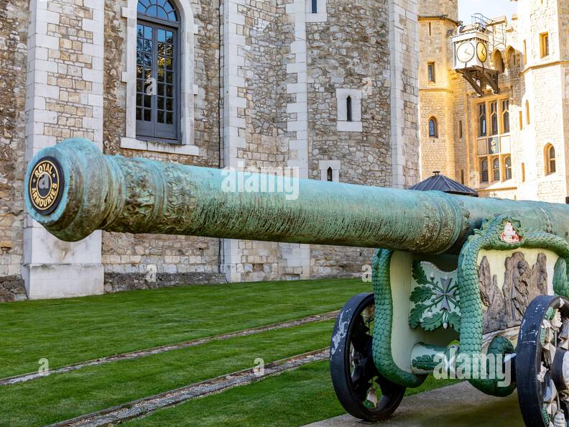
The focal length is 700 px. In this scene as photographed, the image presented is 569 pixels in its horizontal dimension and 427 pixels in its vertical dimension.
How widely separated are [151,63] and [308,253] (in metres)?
6.24

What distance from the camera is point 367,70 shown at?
19314mm

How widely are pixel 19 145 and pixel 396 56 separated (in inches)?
425

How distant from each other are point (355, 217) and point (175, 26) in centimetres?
1471

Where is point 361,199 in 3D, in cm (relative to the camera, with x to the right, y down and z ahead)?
(36, -7, 333)

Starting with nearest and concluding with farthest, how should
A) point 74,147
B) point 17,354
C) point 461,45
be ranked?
point 74,147 < point 17,354 < point 461,45

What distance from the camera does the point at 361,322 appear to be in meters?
4.30

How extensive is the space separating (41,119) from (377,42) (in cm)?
990

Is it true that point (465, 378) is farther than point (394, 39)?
No

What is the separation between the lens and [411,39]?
2057cm

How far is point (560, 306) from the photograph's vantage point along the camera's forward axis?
12.6 ft

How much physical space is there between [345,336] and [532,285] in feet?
4.00

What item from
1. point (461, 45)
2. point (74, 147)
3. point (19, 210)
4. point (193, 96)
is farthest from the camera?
point (461, 45)

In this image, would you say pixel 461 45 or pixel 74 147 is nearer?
pixel 74 147

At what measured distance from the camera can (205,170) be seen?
2733 mm

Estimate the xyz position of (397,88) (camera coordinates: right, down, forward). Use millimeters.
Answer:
(3164, -3492, 19736)

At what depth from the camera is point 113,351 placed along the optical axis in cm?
768

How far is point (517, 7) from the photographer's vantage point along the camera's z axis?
126 feet

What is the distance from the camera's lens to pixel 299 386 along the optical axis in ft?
19.4

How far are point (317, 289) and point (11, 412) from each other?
987 centimetres

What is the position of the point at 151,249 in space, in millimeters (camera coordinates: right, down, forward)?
(-3017, 821, 15739)

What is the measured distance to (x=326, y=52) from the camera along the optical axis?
18.9 meters

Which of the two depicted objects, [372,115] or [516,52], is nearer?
[372,115]
